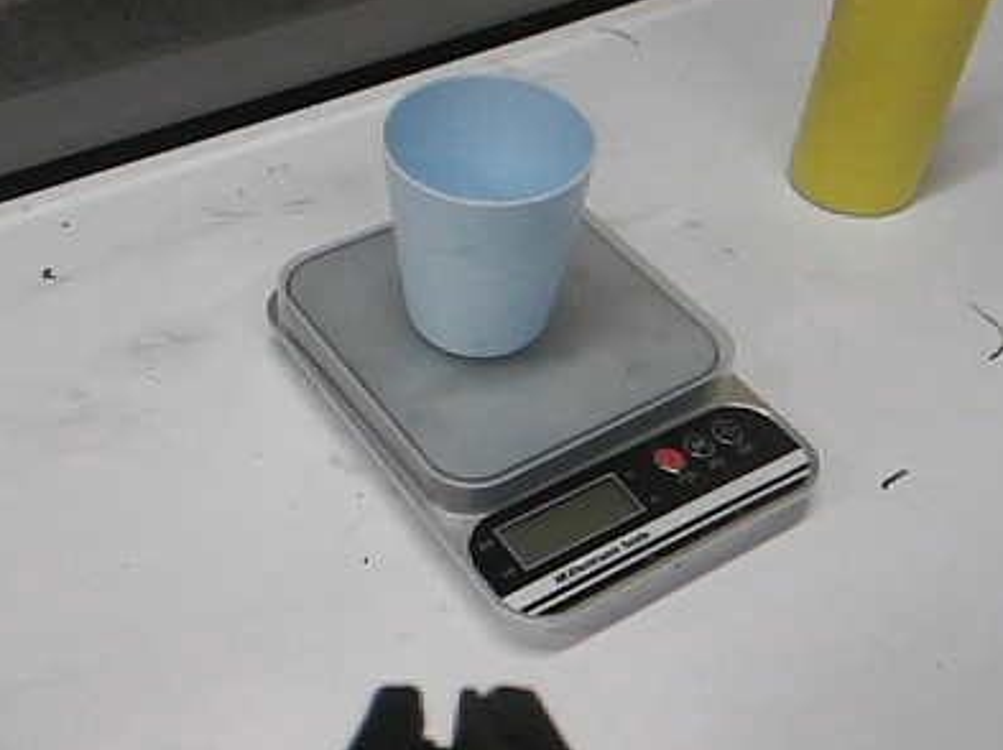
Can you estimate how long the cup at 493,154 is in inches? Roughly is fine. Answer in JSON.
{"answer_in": 4}

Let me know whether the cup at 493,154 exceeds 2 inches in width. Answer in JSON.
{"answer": true}

